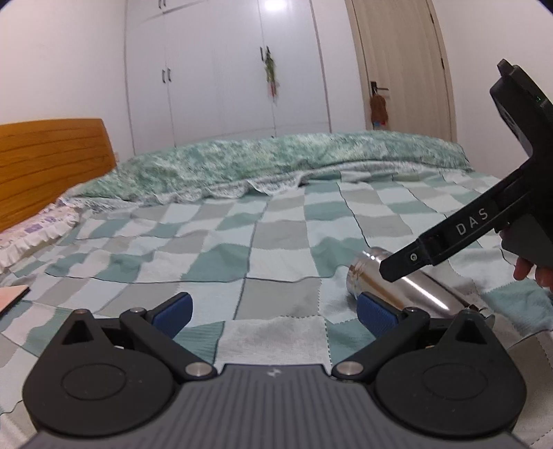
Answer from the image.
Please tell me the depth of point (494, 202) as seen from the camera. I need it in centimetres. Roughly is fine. ~11 cm.
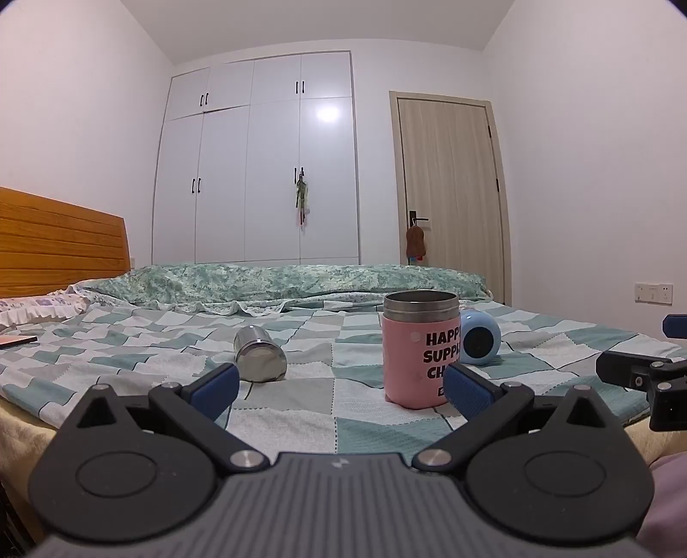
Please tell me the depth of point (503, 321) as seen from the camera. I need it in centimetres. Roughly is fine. ~69 cm.
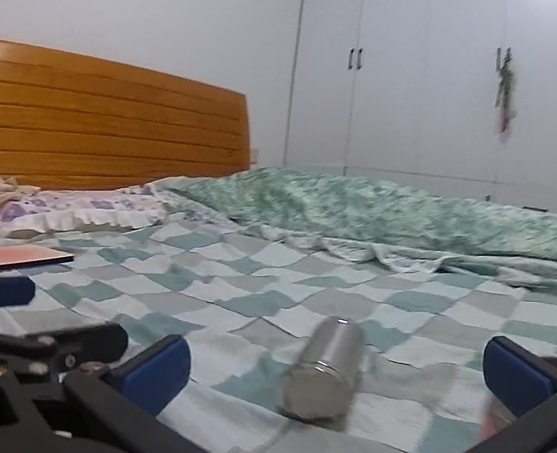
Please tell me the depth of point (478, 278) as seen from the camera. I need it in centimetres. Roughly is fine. ~91 cm.
